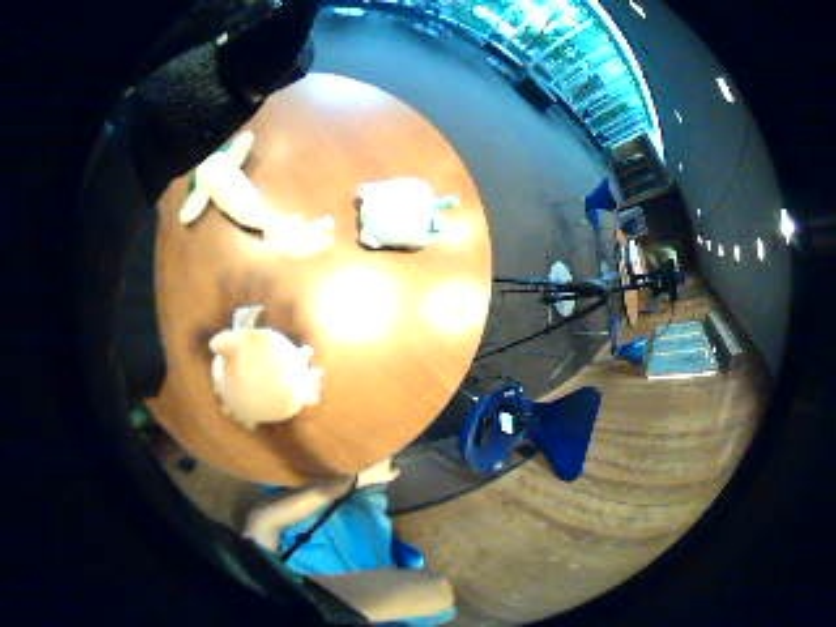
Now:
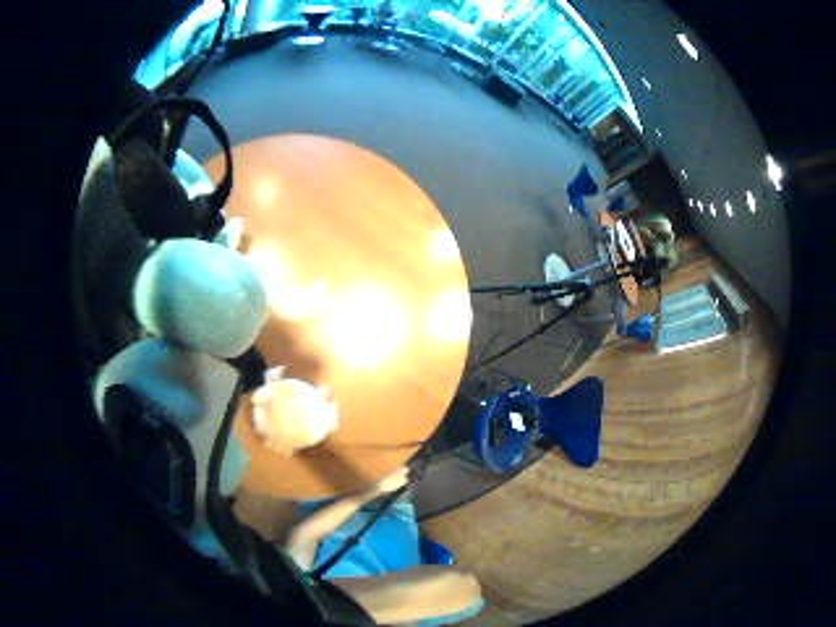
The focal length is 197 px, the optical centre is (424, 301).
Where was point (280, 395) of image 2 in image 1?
[250, 346]
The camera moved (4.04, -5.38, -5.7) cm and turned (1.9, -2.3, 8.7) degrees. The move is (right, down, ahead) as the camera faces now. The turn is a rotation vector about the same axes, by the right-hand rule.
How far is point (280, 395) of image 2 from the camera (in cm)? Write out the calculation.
Same point in image 1: (250, 346)
Lens distortion: too large to triangulate
Depth ~ 21.5 cm
